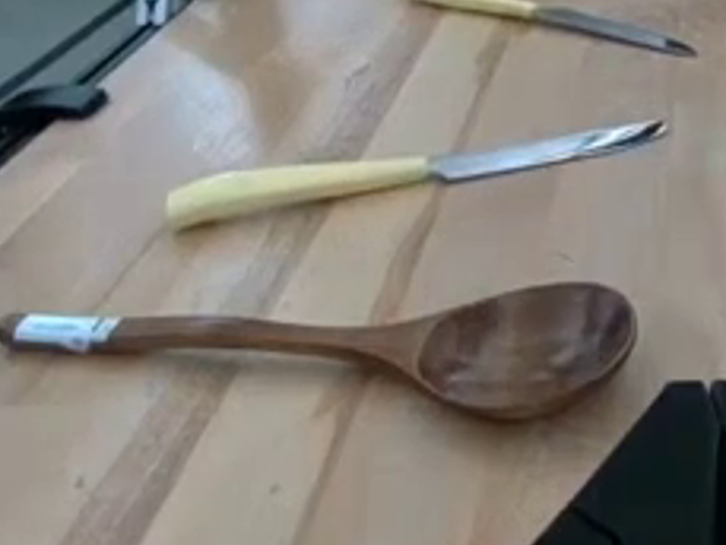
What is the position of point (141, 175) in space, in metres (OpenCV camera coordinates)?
(-0.098, -0.045, 0.510)

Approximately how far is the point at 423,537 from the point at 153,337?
14.1 centimetres

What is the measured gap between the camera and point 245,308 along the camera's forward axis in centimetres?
39.7

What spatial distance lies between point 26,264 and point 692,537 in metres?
0.423

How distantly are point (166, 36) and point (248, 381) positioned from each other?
0.364 meters

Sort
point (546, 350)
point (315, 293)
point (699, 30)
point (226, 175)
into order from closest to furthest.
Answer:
point (546, 350), point (315, 293), point (226, 175), point (699, 30)

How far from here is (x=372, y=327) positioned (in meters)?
0.356

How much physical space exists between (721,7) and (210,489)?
0.394 meters

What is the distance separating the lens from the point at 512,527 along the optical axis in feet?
0.915

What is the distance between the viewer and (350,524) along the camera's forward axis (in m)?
0.296

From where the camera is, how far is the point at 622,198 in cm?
40.4

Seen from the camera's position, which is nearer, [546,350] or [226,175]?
[546,350]

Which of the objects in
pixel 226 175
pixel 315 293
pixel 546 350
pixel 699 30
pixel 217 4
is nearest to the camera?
pixel 546 350

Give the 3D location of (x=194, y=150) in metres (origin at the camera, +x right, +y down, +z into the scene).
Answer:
(-0.076, -0.059, 0.522)

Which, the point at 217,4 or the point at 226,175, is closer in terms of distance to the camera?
the point at 226,175

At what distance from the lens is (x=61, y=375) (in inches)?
15.30

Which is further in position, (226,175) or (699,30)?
(699,30)

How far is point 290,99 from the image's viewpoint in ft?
1.810

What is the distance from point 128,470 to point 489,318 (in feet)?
0.392

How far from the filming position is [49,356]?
0.400 metres

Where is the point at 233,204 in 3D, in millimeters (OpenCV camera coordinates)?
(-51, -29, 451)

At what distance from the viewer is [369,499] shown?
0.302 m

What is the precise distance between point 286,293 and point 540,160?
0.126 m
